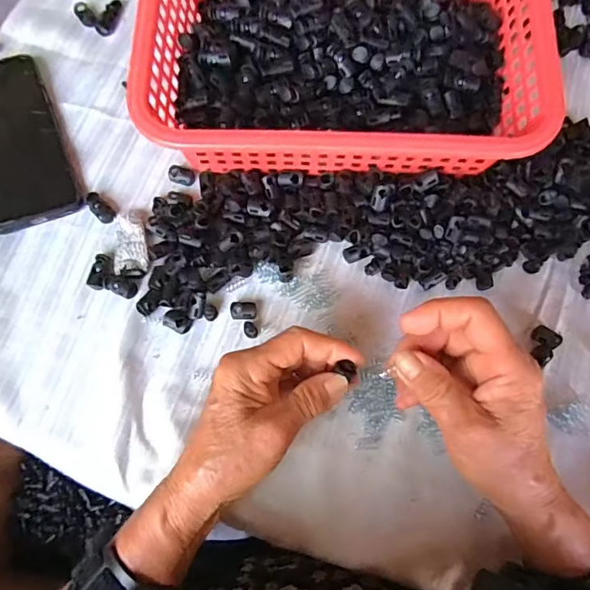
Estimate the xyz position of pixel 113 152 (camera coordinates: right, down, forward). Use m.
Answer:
(-0.153, -0.119, 0.424)

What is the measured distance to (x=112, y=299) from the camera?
0.378 m

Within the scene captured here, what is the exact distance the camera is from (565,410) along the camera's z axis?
0.350 metres

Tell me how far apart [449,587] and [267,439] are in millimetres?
183

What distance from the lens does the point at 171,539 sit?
0.815 feet

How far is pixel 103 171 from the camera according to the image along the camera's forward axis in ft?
1.367

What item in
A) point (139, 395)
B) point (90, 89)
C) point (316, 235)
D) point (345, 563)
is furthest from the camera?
point (90, 89)

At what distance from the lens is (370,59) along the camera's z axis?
0.400 metres

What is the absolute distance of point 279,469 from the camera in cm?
33.0

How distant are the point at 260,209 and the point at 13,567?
0.651 metres

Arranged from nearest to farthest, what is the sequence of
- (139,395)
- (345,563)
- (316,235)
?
(345,563) → (139,395) → (316,235)

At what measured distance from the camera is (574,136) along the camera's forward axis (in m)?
0.414

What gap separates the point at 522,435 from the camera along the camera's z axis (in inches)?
9.67

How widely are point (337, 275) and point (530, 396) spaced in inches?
7.06

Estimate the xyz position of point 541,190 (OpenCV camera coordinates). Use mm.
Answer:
(191, -79, 385)

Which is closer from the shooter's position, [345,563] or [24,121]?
[345,563]

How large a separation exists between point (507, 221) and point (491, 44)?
14.4 centimetres

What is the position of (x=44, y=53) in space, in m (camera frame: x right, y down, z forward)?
(-0.222, -0.211, 0.455)

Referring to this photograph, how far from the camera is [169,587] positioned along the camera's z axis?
25.7cm

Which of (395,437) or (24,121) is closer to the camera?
(395,437)

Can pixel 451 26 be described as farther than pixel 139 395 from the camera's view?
Yes

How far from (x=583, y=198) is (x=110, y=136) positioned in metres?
0.387

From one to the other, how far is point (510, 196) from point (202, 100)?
24.7 cm
